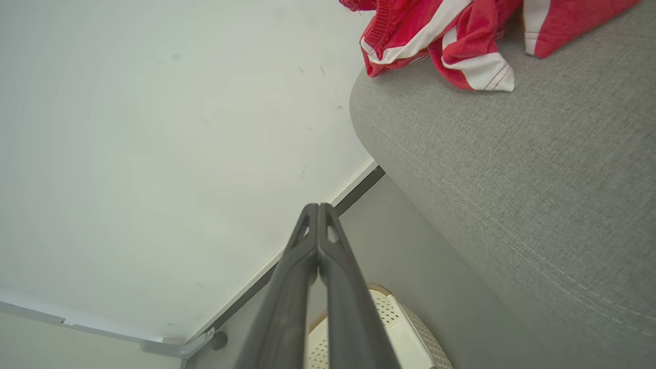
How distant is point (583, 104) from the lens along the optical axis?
5.81 inches

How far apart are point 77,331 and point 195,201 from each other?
0.64 m

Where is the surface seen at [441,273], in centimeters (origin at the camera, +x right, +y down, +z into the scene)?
(23.1, 14.6, 51.3)

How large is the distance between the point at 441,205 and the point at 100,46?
65.1 centimetres

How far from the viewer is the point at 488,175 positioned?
0.19 m

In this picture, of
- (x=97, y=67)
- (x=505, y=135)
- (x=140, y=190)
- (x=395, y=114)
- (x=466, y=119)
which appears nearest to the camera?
(x=505, y=135)

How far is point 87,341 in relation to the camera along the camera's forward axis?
0.76 meters

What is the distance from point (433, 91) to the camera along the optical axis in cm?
25.9

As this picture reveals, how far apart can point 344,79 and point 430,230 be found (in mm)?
404

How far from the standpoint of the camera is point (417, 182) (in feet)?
0.92

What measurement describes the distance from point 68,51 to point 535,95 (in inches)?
28.38

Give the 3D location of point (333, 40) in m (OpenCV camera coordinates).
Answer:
(0.007, -0.349, 0.525)

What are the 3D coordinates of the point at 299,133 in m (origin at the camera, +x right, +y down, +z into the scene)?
(-0.078, -0.177, 0.626)

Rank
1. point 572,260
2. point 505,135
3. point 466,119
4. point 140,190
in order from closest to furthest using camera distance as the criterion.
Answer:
point 572,260, point 505,135, point 466,119, point 140,190

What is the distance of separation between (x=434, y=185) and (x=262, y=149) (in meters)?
0.49

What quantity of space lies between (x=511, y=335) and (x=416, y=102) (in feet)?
1.29

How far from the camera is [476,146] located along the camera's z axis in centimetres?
20.4

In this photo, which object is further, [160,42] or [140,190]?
[140,190]

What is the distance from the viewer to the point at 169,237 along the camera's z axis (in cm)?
72.6

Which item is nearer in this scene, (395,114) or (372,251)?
(395,114)

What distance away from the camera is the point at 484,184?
19.5 centimetres

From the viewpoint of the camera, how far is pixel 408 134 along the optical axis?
0.923 ft

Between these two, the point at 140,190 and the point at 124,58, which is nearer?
the point at 124,58
